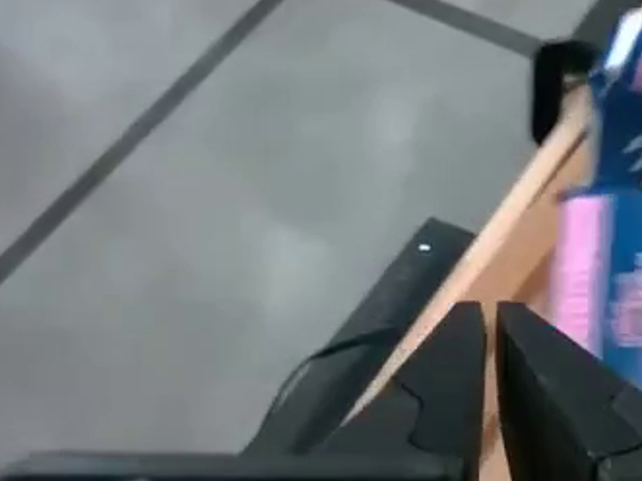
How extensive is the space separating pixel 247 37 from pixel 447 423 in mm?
1897

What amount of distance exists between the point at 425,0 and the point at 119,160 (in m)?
0.937

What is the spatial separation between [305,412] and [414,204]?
0.765 metres

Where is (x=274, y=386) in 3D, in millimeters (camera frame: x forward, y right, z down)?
(1348, -88, 303)

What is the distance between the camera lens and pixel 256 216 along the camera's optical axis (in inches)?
61.30

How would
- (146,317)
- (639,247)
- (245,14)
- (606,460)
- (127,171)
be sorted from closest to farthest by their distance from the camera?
(606,460)
(639,247)
(146,317)
(127,171)
(245,14)

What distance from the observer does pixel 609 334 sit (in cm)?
14.5

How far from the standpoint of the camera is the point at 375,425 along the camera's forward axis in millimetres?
63

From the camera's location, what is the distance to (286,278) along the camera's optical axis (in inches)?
57.46

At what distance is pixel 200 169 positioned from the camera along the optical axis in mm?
1672

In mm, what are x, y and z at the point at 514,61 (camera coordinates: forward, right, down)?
(1555, 502, -465)

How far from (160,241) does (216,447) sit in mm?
526

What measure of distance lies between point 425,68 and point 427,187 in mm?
364

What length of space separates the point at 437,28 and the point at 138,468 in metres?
1.775

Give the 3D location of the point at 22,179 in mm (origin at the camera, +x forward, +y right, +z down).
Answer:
(1826, -774, -164)

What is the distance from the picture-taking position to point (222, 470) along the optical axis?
36 mm

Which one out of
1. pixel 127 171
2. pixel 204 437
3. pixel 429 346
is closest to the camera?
pixel 429 346

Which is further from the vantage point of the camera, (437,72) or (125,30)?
(125,30)

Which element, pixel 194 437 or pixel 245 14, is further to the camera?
pixel 245 14

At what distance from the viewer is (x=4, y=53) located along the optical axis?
6.888 feet

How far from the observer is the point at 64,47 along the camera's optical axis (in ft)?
6.703

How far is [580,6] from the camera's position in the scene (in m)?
1.574

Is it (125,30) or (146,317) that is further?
(125,30)
